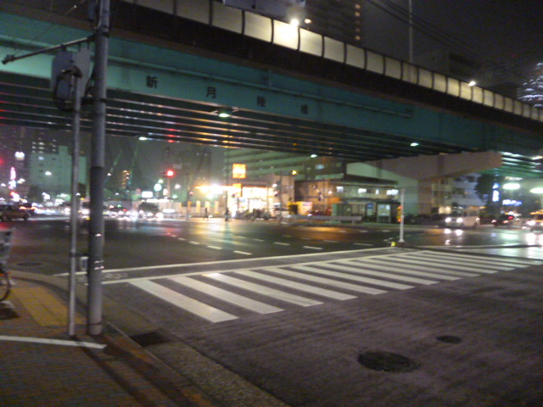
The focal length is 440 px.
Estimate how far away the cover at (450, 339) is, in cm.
611.5
